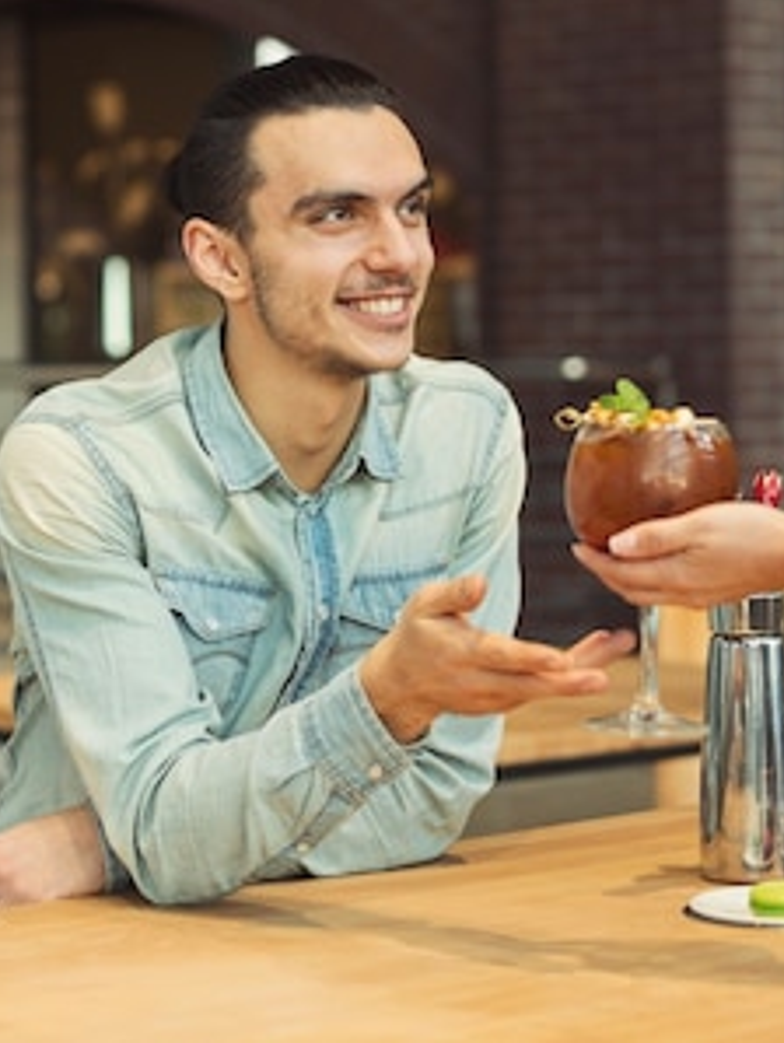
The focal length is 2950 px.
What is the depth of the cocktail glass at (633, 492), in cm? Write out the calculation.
Edges: (655, 409), (655, 736)
Physical size ≈ 22.2 cm
Size in the image = 736 - 409 = 327 px
Distance from the camera = focal length × physical size / size in the image = 2950 × 22.2 / 327 = 200.3 cm
